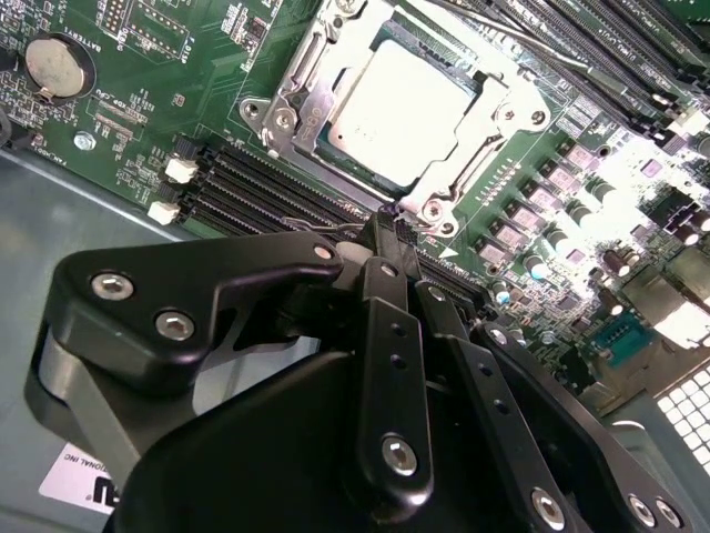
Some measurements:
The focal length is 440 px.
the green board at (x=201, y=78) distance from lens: 16.2 centimeters.
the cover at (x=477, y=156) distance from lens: 16.9 centimeters.
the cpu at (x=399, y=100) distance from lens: 15.7 centimeters.
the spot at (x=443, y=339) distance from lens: 10.2 centimeters.
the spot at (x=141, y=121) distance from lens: 17.1 centimeters.
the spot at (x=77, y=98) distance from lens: 16.6 centimeters.
